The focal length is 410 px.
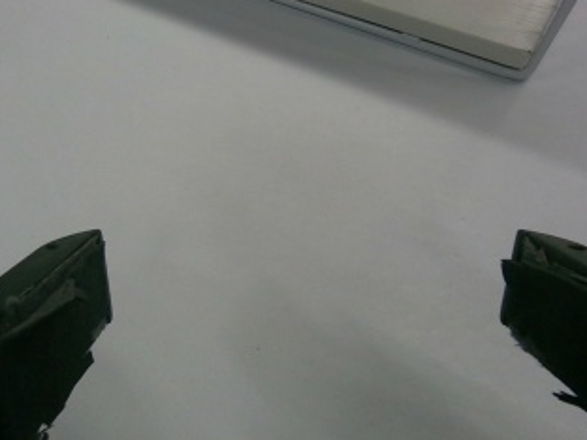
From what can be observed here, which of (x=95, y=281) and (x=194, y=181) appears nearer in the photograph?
(x=95, y=281)

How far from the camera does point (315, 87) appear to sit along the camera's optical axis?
19.9cm

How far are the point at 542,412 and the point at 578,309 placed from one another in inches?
2.64

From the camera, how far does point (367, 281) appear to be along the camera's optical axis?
0.474ft

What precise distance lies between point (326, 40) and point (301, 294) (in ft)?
0.474

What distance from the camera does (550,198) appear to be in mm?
165

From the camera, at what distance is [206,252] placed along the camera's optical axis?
0.490ft

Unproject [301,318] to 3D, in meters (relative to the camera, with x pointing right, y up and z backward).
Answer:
(0.003, -0.033, -0.137)

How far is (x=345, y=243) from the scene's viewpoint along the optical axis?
152 mm

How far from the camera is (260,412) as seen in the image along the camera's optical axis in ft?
0.397

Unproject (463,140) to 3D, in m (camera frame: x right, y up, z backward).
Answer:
(0.073, 0.034, -0.180)

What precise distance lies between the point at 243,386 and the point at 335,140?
10.8 cm

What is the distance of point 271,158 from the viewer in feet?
0.571

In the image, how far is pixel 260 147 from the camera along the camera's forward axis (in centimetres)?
17.8

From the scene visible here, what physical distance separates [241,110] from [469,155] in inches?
4.01

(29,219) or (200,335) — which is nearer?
(200,335)

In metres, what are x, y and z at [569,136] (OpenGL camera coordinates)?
(0.118, 0.036, -0.182)

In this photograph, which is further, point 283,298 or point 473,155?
point 473,155

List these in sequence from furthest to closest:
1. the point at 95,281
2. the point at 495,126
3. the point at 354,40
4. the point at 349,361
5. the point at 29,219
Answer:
the point at 354,40 → the point at 495,126 → the point at 29,219 → the point at 349,361 → the point at 95,281

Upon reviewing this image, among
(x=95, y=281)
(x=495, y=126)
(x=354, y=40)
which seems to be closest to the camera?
(x=95, y=281)

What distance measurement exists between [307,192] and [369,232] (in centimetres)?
2.9

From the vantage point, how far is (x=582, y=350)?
0.075m

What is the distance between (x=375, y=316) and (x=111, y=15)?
0.743ft
